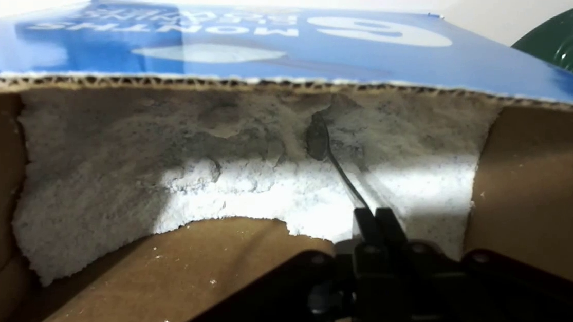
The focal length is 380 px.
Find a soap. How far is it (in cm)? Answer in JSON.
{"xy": [248, 177], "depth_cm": 30.3}
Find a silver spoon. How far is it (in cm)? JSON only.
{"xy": [317, 138], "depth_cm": 28.2}
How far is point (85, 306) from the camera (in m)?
0.234
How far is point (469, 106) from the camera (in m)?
0.224
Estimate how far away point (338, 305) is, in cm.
12.4
